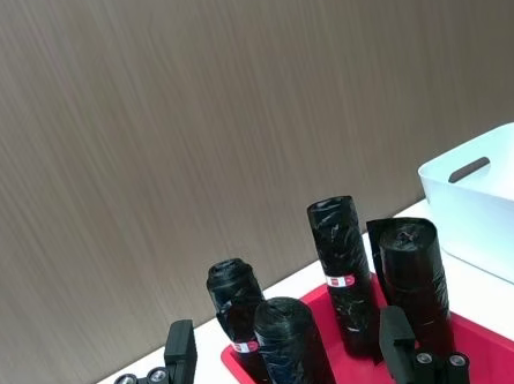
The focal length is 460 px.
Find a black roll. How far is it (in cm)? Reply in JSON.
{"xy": [291, 347], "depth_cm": 29.2}
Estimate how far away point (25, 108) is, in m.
0.47
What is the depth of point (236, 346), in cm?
39.8
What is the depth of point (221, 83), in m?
0.56
